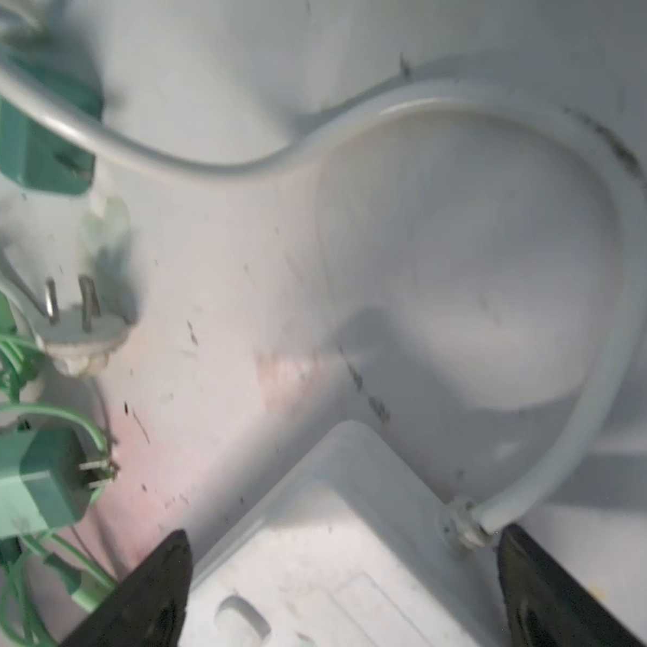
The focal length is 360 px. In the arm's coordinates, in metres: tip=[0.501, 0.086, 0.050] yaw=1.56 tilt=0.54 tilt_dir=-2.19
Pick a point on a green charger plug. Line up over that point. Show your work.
Green charger plug: at (19, 488)
Spot straight below the gripper: (334, 547)
Gap right in the image ≈ -0.156 m
Gap up in the image ≈ -0.024 m (measured parallel to the ground, though from here the point appears above the landing spot)
Image right, in the arm's axes = (cos(yaw), sin(yaw)) = (cos(1.56), sin(1.56)) = (0.011, 1.000)
Image up, in the arm's axes = (-sin(yaw), cos(yaw)) = (-1.000, 0.011)
Move = gap right × image right + gap up × image up = -0.156 × (0.011, 1.000) + (-0.024) × (-1.000, 0.011) = (0.022, -0.156) m
Goal = tip + move = (0.501, 0.086) + (0.022, -0.156) = (0.523, -0.070) m
Distance to move = √(0.022² + (-0.156)²) = 0.158 m
Lined up to begin with (within 0.02 m)? 0.158 ≥ 0.02, so no
